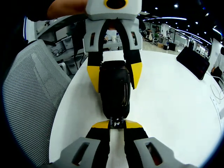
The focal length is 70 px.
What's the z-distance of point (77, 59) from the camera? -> I'd say 47.5 inches.
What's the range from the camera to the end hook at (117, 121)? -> It's 4.3 inches away.
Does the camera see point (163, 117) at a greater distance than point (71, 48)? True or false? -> false
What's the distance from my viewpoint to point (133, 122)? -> 3.7 inches or so.
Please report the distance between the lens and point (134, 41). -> That's 4.2 inches.
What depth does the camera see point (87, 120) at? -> 5.1 inches, roughly.
